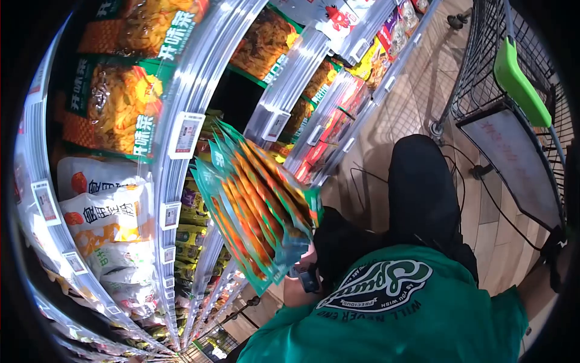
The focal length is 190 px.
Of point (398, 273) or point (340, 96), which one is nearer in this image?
point (398, 273)

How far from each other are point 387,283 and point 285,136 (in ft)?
1.521

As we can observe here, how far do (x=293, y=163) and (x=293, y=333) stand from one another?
492 millimetres

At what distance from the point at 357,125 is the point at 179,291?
3.804 feet

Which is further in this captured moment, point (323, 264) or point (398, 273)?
point (323, 264)

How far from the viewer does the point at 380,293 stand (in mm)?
268

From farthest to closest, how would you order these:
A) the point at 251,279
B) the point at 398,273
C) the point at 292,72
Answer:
1. the point at 292,72
2. the point at 398,273
3. the point at 251,279

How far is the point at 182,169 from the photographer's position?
0.251 metres

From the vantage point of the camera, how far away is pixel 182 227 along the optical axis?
0.443 meters

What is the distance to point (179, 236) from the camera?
17.61 inches

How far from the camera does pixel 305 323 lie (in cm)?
25.4

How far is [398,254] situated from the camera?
0.346m

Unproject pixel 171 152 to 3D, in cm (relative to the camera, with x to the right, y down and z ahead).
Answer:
(-16.9, -4.7, 20.7)

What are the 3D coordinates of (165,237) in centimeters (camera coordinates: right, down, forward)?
(-28.1, 10.6, 31.6)

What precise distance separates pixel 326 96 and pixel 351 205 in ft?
1.818

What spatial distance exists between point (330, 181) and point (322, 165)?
0.676 feet

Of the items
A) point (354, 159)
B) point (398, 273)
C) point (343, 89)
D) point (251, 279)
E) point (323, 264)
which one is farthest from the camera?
point (354, 159)

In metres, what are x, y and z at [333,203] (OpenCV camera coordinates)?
(0.186, 0.079, 0.916)

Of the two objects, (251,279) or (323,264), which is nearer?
(251,279)

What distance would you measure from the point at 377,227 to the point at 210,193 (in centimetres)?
81.8

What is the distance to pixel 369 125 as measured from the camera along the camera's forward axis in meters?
0.766

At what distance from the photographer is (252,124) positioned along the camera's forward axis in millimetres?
365

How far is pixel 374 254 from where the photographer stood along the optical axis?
0.391 metres
